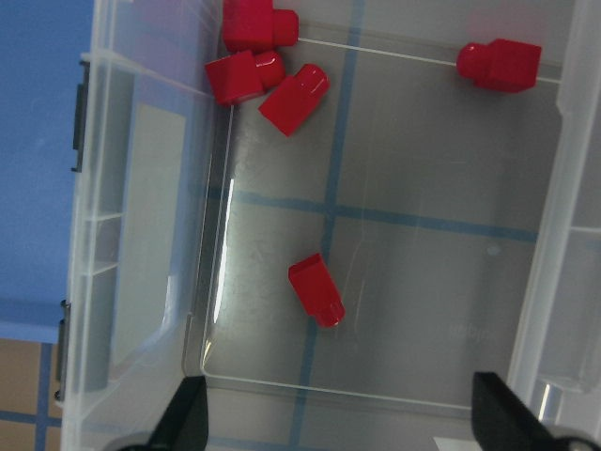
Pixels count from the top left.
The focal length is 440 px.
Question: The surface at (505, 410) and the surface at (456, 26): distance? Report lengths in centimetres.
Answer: 30.6 cm

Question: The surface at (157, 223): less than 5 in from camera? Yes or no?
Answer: No

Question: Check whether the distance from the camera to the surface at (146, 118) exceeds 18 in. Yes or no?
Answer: No

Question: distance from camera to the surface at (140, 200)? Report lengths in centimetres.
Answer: 24.3 cm

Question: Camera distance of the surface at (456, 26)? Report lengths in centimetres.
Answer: 33.7 cm

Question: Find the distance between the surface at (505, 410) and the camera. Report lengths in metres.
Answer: 0.119 m

